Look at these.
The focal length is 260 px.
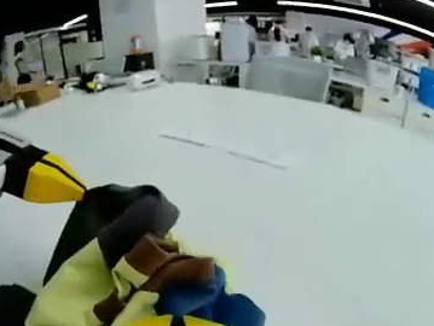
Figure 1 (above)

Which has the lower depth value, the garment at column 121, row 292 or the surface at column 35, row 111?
The garment at column 121, row 292.
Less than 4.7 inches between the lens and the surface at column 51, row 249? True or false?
False.
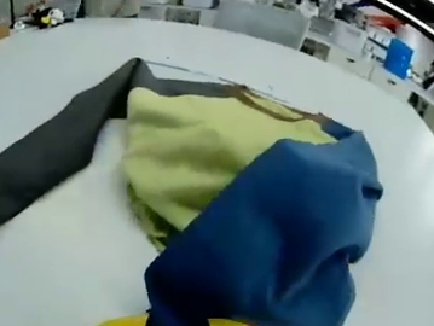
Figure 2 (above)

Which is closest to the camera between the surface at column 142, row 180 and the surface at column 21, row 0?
The surface at column 142, row 180.
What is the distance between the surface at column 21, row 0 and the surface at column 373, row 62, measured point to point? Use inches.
198.9 inches.
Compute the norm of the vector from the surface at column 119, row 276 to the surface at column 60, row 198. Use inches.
3.1 inches.
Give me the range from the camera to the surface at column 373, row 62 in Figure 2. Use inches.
72.1 inches.
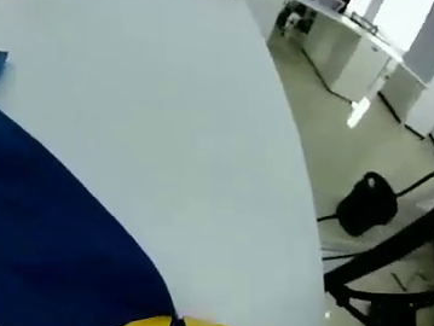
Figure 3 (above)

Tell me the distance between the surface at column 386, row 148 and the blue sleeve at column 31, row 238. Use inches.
106.7 inches.
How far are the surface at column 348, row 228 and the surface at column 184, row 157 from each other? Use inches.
53.8 inches.
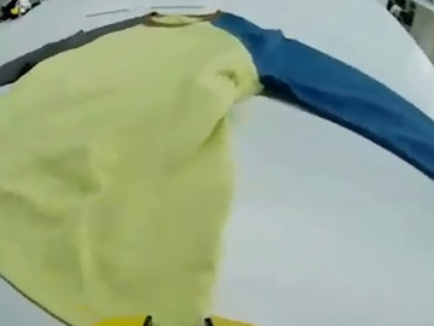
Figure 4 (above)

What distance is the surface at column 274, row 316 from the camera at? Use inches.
4.6 inches.
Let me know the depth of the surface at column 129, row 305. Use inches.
4.7 inches.
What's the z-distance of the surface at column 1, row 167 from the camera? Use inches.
7.5 inches.
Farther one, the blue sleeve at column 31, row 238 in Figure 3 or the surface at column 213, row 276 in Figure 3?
The surface at column 213, row 276 in Figure 3.
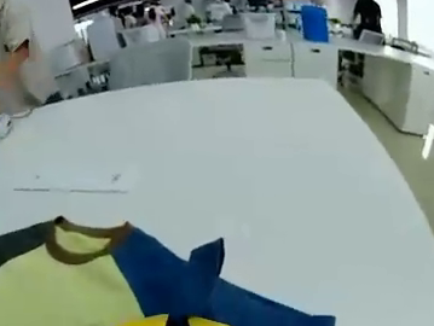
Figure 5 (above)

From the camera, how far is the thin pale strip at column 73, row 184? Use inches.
16.1 inches.
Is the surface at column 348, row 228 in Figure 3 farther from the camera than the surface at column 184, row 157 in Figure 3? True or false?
True.
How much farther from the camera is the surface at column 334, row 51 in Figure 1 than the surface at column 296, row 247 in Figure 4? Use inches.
187.1 inches.
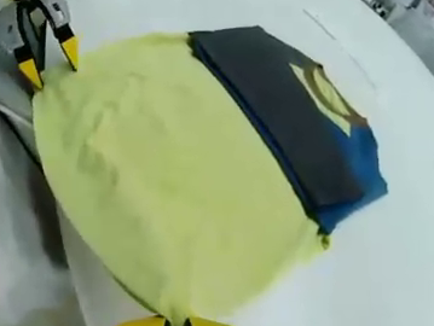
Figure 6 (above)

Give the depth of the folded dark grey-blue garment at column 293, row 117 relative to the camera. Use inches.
12.4 inches.
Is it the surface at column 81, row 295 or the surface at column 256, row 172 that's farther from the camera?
The surface at column 256, row 172.
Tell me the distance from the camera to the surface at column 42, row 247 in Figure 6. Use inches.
9.6 inches.
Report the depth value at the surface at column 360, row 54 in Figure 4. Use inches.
12.1 inches.
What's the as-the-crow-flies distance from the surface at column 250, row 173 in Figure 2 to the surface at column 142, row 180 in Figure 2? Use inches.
2.8 inches.
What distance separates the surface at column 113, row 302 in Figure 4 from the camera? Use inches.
4.7 inches.
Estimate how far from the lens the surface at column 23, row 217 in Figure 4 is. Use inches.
6.0 inches.
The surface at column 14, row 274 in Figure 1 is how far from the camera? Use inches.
8.0 inches.
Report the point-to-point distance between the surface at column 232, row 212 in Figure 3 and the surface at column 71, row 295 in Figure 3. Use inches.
4.8 inches.
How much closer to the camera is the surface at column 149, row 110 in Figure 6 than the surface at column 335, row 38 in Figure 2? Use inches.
67.4 inches.
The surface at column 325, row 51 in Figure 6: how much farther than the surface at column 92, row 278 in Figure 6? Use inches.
10.4 inches.
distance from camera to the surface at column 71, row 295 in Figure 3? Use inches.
4.2 inches.
